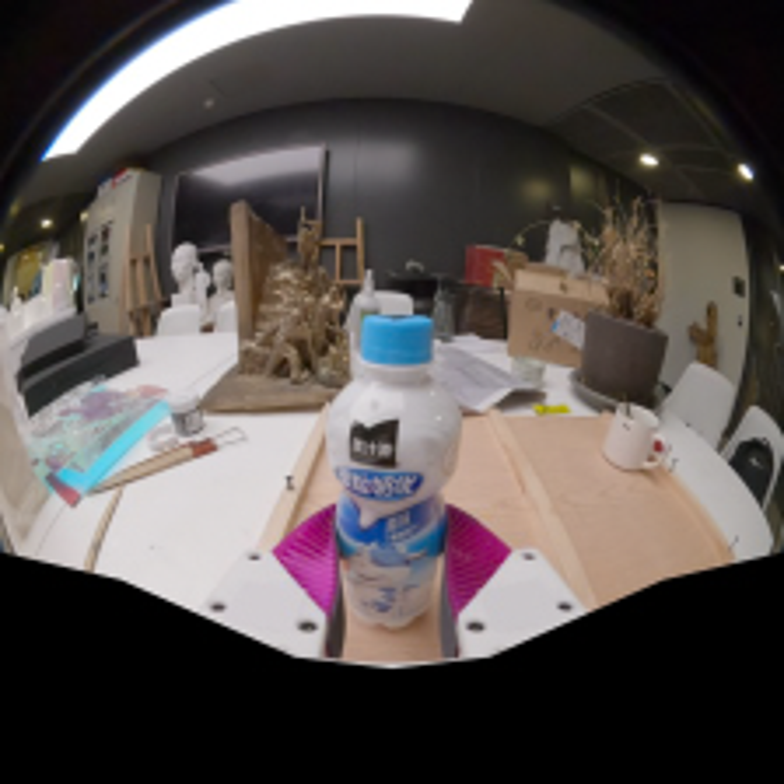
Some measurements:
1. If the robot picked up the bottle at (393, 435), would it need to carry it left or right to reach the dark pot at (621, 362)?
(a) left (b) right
b
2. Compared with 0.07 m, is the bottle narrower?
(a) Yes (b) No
a
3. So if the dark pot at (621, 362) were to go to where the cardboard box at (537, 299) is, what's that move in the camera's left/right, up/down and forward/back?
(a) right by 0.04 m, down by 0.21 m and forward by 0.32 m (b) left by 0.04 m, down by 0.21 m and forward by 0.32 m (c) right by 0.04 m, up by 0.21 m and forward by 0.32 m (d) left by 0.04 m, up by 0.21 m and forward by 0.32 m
d
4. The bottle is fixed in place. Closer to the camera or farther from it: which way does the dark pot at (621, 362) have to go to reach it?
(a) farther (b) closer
b
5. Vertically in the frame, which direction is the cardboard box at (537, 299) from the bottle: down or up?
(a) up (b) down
a
